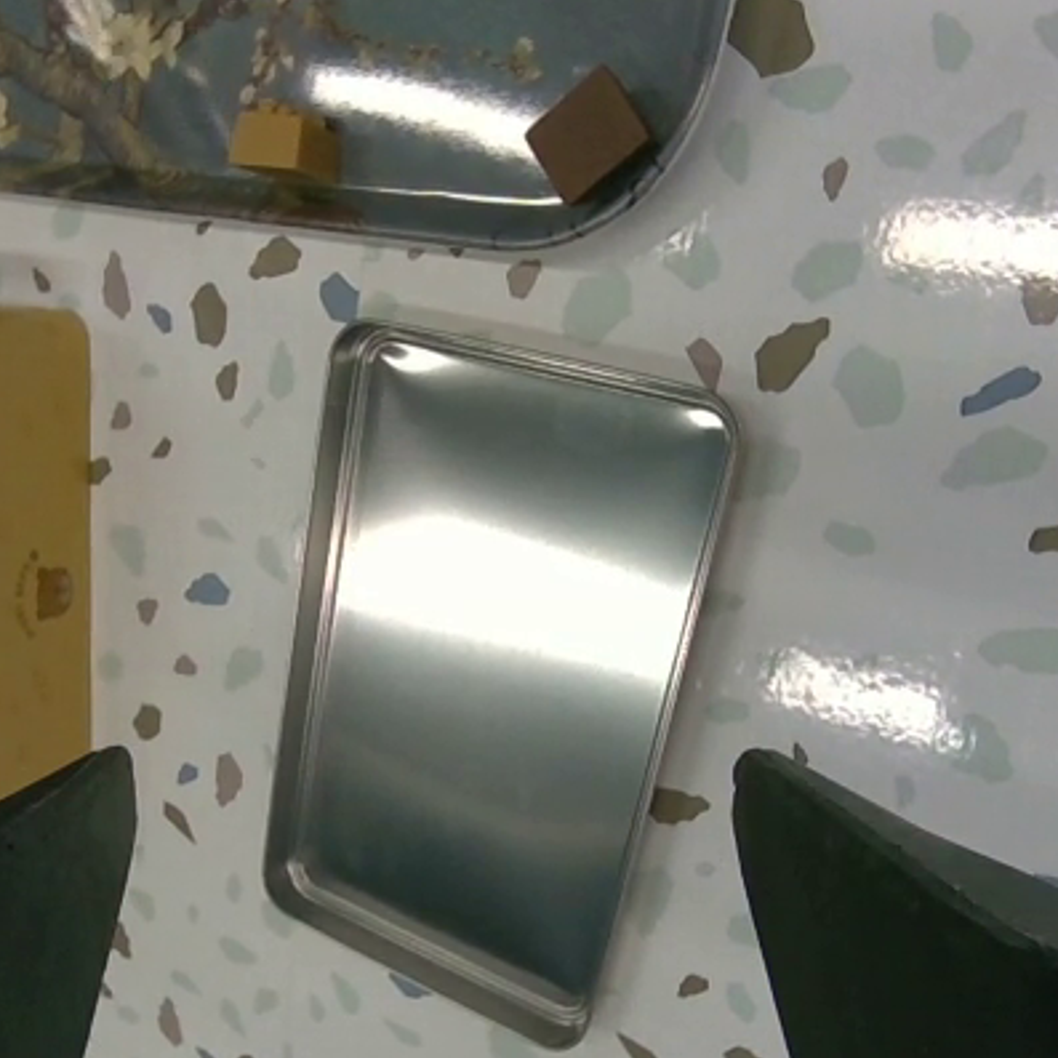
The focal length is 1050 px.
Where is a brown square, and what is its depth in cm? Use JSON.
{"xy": [590, 131], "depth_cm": 23.5}
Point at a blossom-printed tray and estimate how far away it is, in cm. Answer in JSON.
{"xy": [86, 97], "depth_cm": 32.5}
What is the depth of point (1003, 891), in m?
0.092
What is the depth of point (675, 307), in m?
0.256
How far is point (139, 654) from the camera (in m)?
0.375
